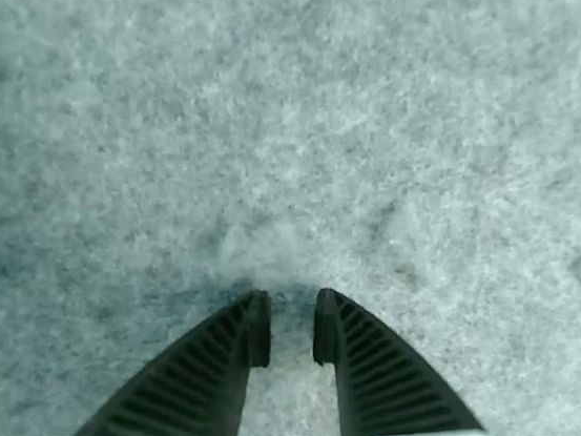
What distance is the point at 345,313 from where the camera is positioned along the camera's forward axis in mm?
111

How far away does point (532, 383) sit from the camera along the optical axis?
0.432 ft

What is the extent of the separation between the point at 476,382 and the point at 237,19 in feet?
0.377

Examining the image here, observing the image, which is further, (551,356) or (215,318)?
(551,356)

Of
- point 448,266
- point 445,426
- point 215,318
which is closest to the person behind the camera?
point 445,426

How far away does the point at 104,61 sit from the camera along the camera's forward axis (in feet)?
0.376

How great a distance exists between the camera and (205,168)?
4.68 inches

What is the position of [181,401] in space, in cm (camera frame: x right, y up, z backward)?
(-1.9, -3.2, -8.4)

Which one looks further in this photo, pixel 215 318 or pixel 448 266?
pixel 448 266

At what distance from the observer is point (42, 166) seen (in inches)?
4.56

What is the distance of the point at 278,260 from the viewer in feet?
0.402

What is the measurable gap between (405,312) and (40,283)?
0.304 feet

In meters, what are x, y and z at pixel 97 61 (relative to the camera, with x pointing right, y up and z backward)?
(-0.046, 0.037, -0.115)

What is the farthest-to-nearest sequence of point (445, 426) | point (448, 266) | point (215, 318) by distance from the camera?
point (448, 266), point (215, 318), point (445, 426)

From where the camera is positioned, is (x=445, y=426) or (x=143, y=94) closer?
(x=445, y=426)

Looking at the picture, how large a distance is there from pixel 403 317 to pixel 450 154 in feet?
0.148

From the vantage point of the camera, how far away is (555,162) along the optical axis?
0.126 metres

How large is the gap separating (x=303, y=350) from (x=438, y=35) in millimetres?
89

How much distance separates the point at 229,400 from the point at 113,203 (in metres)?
0.057

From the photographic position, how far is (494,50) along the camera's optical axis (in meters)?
0.122

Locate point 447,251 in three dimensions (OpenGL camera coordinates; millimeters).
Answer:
(42, -9, -126)

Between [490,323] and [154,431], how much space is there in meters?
0.092

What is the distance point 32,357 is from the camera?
120 mm
